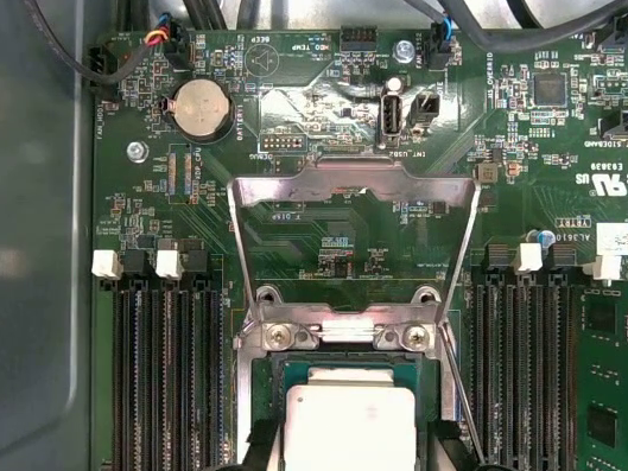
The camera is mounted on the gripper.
the point at (318, 248) depth ... 16.5 cm
the point at (410, 464)–the point at (413, 425) distance ... 1.3 cm
the point at (452, 132) depth (from camera) ... 16.7 cm
distance the point at (452, 132) to the point at (37, 290) ... 14.5 cm
the point at (36, 243) camera distance ... 14.3 cm
the point at (37, 290) distance from lens ... 14.3 cm
depth to the point at (158, 209) ... 16.9 cm
